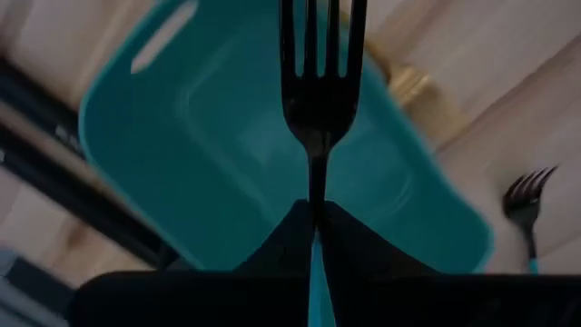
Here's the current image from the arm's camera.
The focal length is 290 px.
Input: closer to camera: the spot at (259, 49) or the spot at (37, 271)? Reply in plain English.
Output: The closer one is the spot at (259, 49).
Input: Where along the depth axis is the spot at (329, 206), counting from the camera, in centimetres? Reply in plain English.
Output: Maybe 9.9 cm.
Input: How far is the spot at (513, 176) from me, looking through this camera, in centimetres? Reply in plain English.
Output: About 21.8 cm.
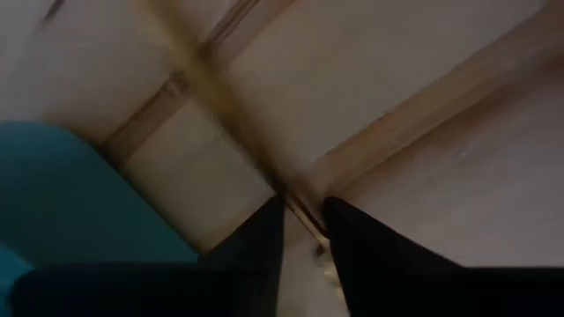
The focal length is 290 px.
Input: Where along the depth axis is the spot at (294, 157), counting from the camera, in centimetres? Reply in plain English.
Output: Maybe 9.4 cm.
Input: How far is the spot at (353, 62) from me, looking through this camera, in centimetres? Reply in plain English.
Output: About 7.9 cm.
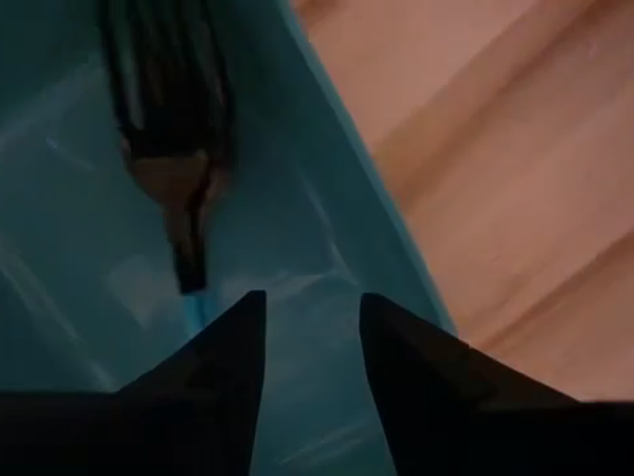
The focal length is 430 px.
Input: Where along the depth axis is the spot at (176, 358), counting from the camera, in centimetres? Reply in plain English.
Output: Maybe 6.8 cm.
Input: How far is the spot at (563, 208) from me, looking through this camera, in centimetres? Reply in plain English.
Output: About 17.4 cm.
